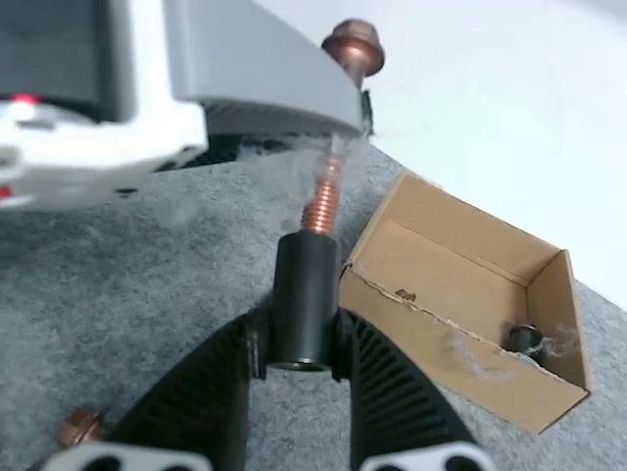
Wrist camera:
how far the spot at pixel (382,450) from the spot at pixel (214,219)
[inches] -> 10.5
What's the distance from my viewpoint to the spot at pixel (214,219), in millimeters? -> 324
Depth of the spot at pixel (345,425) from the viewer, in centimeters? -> 23.1
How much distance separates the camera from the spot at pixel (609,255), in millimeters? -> 414
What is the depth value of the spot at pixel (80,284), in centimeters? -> 24.6
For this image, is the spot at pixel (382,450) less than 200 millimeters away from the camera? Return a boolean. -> true
